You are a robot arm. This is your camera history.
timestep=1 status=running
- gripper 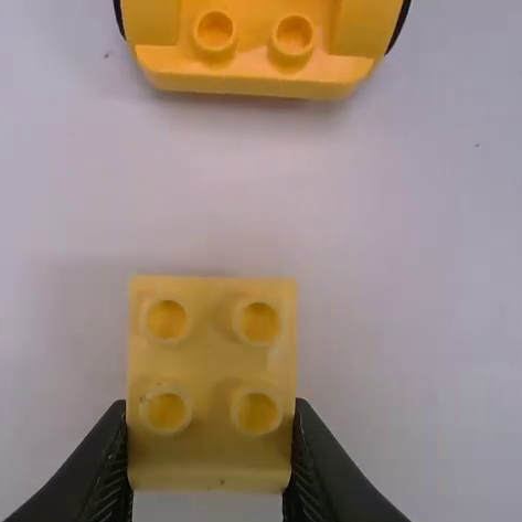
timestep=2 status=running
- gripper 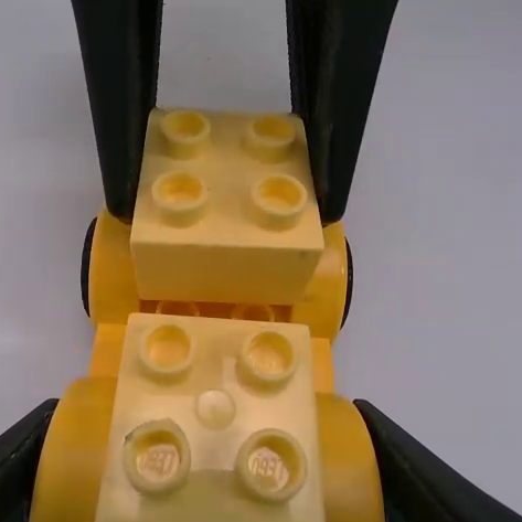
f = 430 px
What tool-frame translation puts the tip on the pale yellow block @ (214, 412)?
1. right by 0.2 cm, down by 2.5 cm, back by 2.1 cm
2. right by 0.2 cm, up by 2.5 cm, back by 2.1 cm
2.
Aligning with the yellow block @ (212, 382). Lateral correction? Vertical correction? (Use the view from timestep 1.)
right by 0.2 cm, up by 1.8 cm
